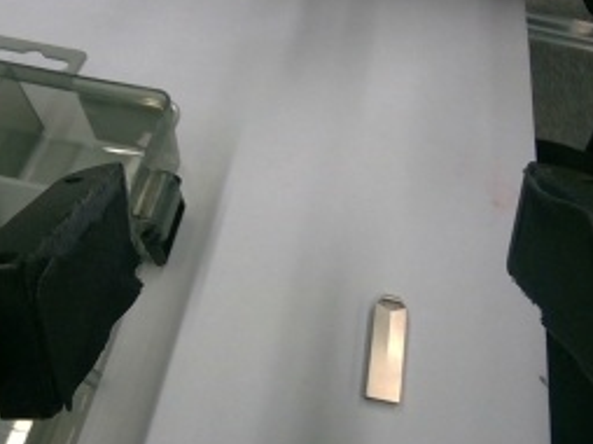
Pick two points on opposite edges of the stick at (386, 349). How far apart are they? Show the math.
Physical size ~ 3.7 cm
Opposite edges: (381, 400), (392, 298)
Apparent size = sqrt((392 - 381)**2 + (400 - 298)**2) = 103 px
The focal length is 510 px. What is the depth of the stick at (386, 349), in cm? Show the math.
Distance from the camera = focal length * physical size / apparent size = 510 * 3.7 / 103 = 18.3 cm
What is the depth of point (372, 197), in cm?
21.7
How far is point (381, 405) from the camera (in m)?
0.17
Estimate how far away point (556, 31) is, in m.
1.03
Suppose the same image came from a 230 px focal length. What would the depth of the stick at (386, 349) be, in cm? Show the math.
Distance from the camera = focal length * physical size / apparent size = 230 * 3.7 / 103 = 8.3 cm
